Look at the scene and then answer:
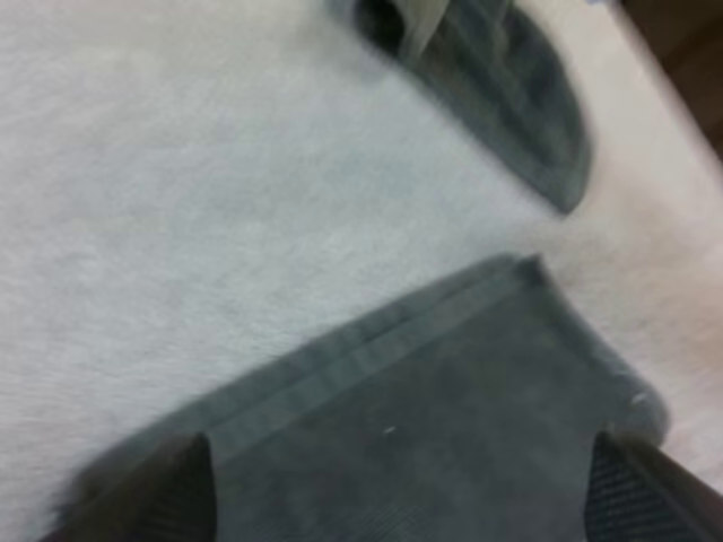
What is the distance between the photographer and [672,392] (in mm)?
346

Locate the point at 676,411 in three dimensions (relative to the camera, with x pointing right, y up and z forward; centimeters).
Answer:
(14.7, -6.3, 34.2)

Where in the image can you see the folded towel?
(429, 419)

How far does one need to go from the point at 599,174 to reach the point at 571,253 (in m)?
0.067

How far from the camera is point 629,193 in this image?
393 millimetres

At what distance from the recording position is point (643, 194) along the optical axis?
400mm

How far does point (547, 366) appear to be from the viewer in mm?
302

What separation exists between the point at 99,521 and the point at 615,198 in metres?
0.360

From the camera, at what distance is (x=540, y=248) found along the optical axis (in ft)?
1.097

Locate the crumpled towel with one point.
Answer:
(503, 95)

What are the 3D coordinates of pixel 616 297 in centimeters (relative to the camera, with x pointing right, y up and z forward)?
(12.0, -0.7, 34.7)

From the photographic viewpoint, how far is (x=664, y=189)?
0.417 m

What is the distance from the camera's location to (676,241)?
0.398 meters

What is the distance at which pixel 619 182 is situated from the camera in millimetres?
392
